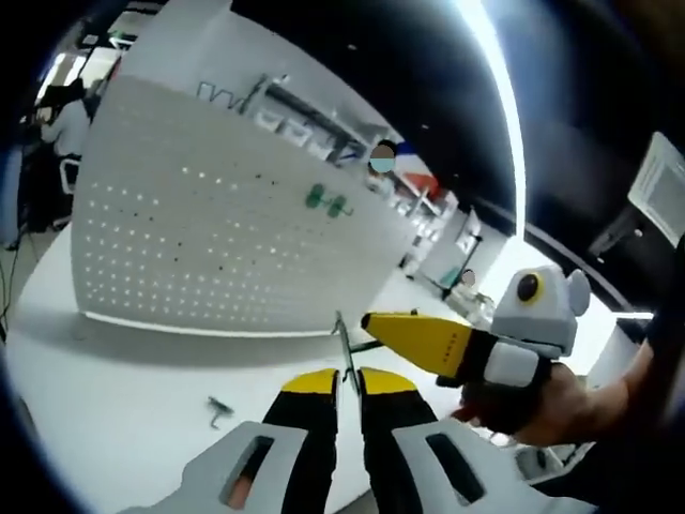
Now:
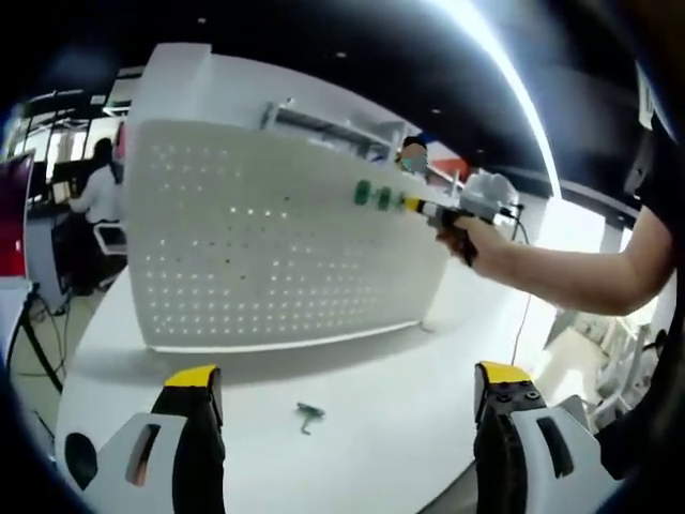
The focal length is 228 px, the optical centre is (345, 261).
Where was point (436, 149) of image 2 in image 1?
[412, 161]
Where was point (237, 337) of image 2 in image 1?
[161, 316]
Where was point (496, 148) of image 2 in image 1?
[471, 176]
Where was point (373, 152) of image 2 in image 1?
[348, 149]
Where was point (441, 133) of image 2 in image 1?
[422, 148]
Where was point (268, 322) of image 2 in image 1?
[193, 307]
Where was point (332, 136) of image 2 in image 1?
[314, 123]
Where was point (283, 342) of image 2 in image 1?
[206, 328]
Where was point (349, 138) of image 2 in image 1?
[330, 129]
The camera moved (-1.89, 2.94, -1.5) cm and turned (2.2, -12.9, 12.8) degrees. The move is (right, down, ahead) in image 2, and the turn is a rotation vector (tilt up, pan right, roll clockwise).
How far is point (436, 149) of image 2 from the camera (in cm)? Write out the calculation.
Same point in image 1: (412, 161)
Lens distortion: too large to triangulate
Depth by eye ≈ 365.3 cm
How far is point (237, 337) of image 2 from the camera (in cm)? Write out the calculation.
Same point in image 1: (161, 316)
Lens distortion: too large to triangulate
Depth by eye ≈ 35.8 cm
